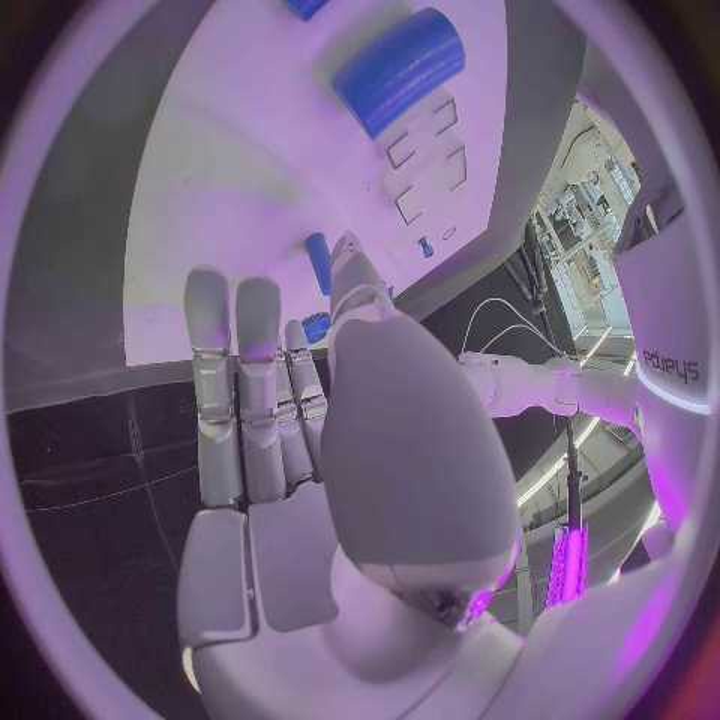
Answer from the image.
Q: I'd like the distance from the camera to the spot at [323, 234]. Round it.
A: 16 centimeters
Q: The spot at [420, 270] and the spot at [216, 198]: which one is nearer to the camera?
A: the spot at [216, 198]
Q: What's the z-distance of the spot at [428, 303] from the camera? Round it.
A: 58 centimeters
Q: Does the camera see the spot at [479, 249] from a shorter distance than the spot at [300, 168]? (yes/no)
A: no
